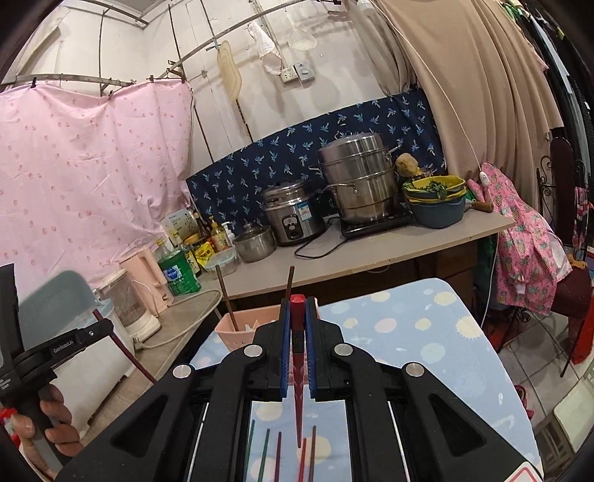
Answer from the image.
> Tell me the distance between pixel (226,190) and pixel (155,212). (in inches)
Roughly 16.8in
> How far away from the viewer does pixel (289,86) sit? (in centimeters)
Roughly 106.3cm
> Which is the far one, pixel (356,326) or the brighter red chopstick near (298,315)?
Pixel (356,326)
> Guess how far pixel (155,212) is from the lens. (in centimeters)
Roughly 103.9cm
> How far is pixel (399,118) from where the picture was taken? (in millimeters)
Roughly 930mm
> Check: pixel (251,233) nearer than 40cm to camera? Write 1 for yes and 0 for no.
0
